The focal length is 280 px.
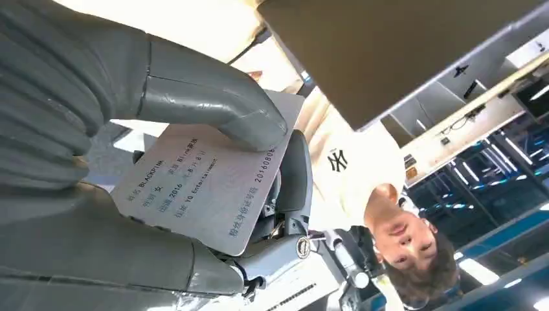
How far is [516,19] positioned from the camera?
0.19m

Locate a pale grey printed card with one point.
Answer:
[207,188]

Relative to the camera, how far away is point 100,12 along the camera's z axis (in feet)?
0.94
